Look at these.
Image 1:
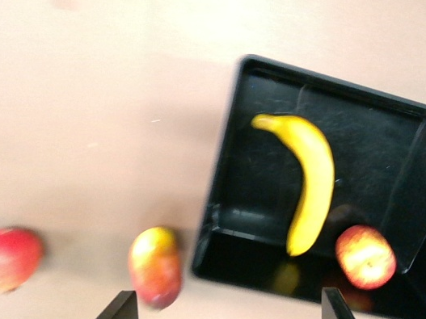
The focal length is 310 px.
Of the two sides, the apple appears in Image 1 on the right.
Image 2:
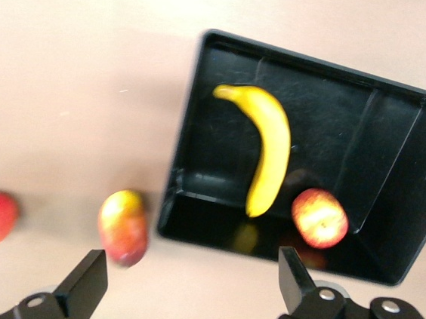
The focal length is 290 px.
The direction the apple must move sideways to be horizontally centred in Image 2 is left.
